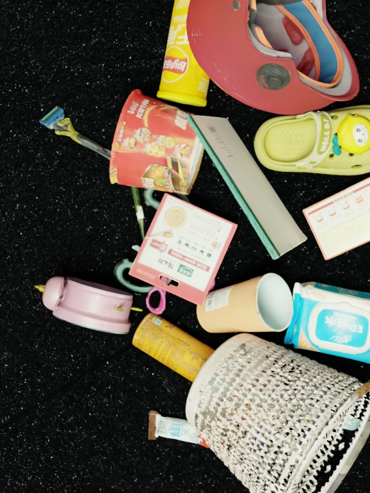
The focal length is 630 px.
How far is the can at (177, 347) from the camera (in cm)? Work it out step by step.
Opposite edges: (138, 325), (202, 365)
Real span parallel to the image plane ≈ 11.2 cm
Span in the image = √((202 - 138)² + (365 - 325)²) = 75 px
Depth = focal length × real span / span in the image = 630 × 11.2 / 75 = 94.1 cm
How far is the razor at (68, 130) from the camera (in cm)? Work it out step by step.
Opposite edges: (47, 113), (110, 156)
Real span parallel to the image plane ≈ 11.8 cm
Span in the image = √((110 - 47)² + (156 - 113)²) = 76 px
Depth = focal length × real span / span in the image = 630 × 11.8 / 76 = 97.8 cm
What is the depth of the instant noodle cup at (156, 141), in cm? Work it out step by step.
Opposite edges: (138, 89), (121, 185)
Real span parallel to the image plane ≈ 13.5 cm
Span in the image = √((138 - 121)² + (185 - 89)²) = 97 px
Depth = focal length × real span / span in the image = 630 × 13.5 / 97 = 87.7 cm
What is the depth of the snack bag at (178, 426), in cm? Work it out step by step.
Opposite edges: (147, 437), (208, 446)
Real span parallel to the image plane ≈ 9.4 cm
Span in the image = √((208 - 147)² + (446 - 437)²) = 62 px
Depth = focal length × real span / span in the image = 630 × 9.4 / 62 = 95.5 cm
